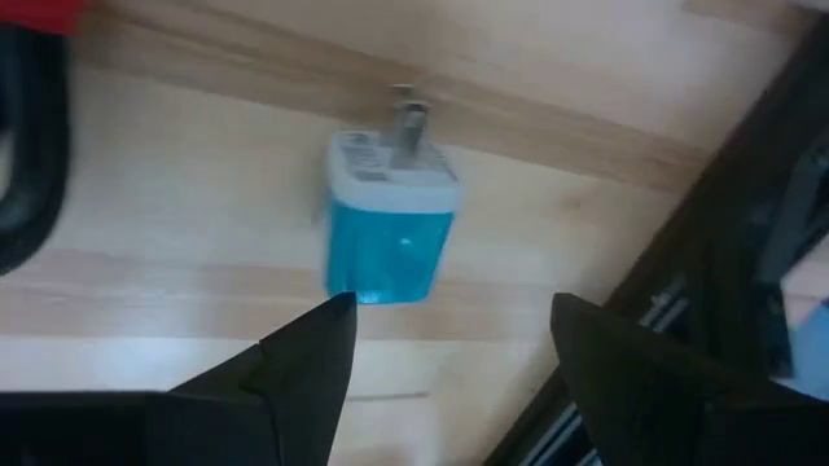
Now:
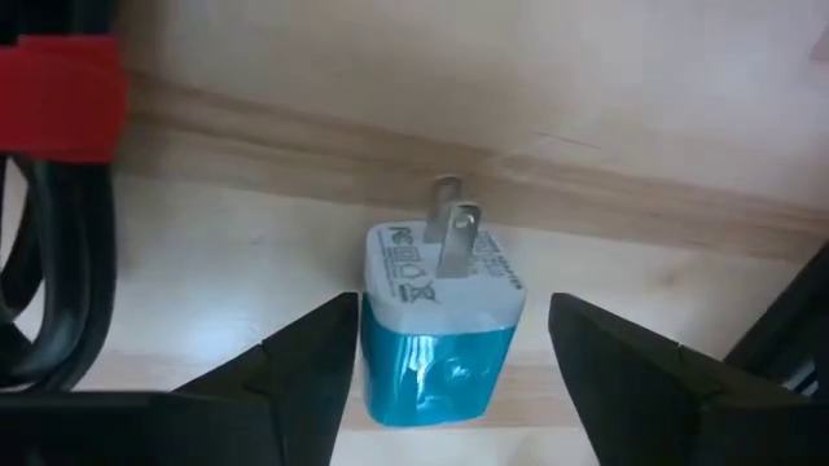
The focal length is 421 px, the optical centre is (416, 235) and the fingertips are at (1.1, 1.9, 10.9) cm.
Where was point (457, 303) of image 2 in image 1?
[406, 187]
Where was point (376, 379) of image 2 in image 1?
[332, 250]
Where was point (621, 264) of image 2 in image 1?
[533, 185]
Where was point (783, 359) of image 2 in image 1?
[662, 277]
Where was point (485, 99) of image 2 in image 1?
[420, 19]
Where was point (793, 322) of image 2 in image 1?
[671, 246]
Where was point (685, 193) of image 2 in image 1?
[585, 123]
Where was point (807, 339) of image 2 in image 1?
[680, 261]
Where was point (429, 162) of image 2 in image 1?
[377, 76]
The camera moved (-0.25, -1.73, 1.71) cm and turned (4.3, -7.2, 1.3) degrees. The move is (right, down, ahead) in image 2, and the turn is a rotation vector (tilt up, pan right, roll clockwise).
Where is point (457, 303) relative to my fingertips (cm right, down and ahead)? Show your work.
Match in image 1: (406, 187)
Lens distortion: small
Without the rotation = (406, 187) rotated by (-4.3, 7.2, -1.3) degrees = (458, 218)
Shift in y = 218 - 303 = -85 px
Pixels from centre = 218 - 235 = -17 px
Depth = (focal length * move down - pixels from centre * move ahead) / shift = (421 * (-1.73) - (-17) * 1.71) / (-85) = (-728.33 - (-29.07)) / (-85) = -699.26 / (-85) = 8.2 cm
Right of the camera = (x - centre x) * depth / focal length = (457 - 416) * 8.2 / 421 = 0.8 cm
Down from the camera = (y - centre y) * depth / focal length = (303 - 235) * 8.2 / 421 = 1.3 cm
From the fingertips = (right, down, depth) - fingertips = (0.8, 1.3, 8.2) - (1.1, 1.9, 10.9) = (-0.3, -0.6, -2.7) cm
Between the fingers? maybe
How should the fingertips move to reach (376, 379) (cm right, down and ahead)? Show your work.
Match in image 1: (332, 250)
Lens distortion: small
Without the rotation = (332, 250) rotated by (-4.3, 7.2, -1.3) degrees = (386, 283)
Shift in y = 283 - 379 = -96 px
Pixels from centre = 283 - 235 = 48 px
Depth = (focal length * move down - pixels from centre * move ahead) / shift = (421 * (-1.73) - 48 * 1.71) / (-96) = (-728.33 - 82.08) / (-96) = -810.41 / (-96) = 8.4 cm
Right of the camera = (x - centre x) * depth / focal length = (376 - 416) * 8.4 / 421 = -0.8 cm
Down from the camera = (y - centre y) * depth / focal length = (379 - 235) * 8.4 / 421 = 2.9 cm
From the fingertips = (right, down, depth) - fingertips = (-0.8, 2.9, 8.4) - (1.1, 1.9, 10.9) = (-1.9, 1.0, -2.5) cm
Between the fingers? maybe
